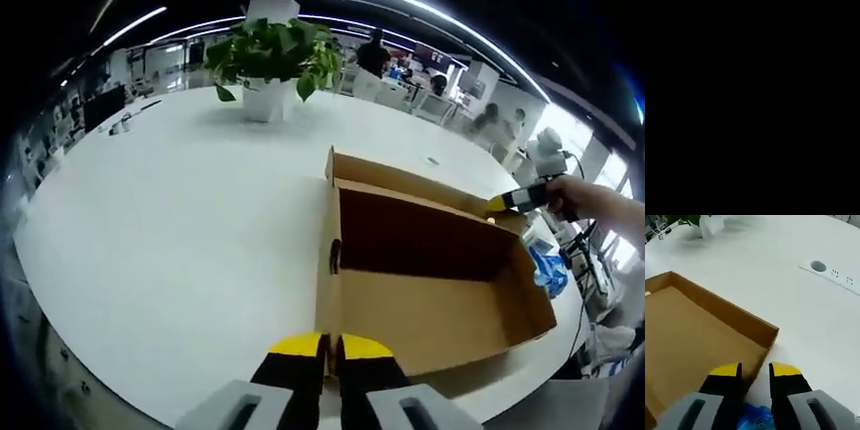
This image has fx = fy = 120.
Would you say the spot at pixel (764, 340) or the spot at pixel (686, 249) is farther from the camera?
My answer is the spot at pixel (686, 249).
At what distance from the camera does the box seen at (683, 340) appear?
6.5 inches or so.
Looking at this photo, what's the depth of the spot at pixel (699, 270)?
Around 11.8 inches.
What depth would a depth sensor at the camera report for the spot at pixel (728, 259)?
That's 11.8 inches.
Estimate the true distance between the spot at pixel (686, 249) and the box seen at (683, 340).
Looks like 16.6 inches.
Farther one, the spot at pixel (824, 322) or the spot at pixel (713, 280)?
The more distant is the spot at pixel (713, 280).
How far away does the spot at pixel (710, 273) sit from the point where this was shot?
Estimated at 11.2 inches.
